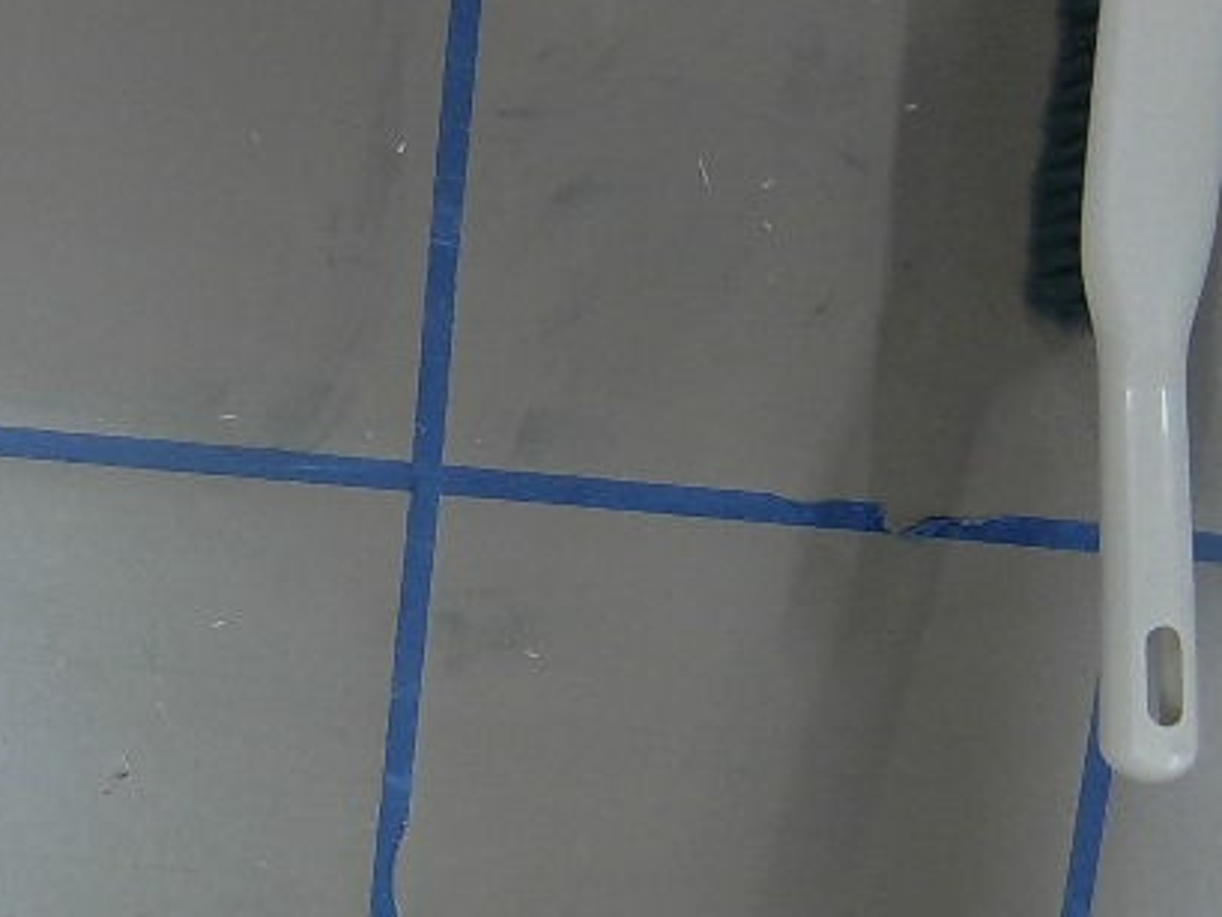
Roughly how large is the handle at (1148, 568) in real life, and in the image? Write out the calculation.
True span ≈ 12.1 cm
Edges: (1148, 353), (1148, 781)
Span in the image = 781 - 353 = 428 px
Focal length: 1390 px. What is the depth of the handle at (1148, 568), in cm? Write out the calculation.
Depth = focal length · true span / span in the image = 1390 · 12.1 / 428 = 39.3 cm
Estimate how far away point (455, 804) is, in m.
0.472
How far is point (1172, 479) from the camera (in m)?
0.390
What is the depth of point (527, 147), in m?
0.445
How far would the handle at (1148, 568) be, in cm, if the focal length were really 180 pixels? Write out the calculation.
Depth = focal length · true span / span in the image = 180 · 12.1 / 428 = 5.1 cm
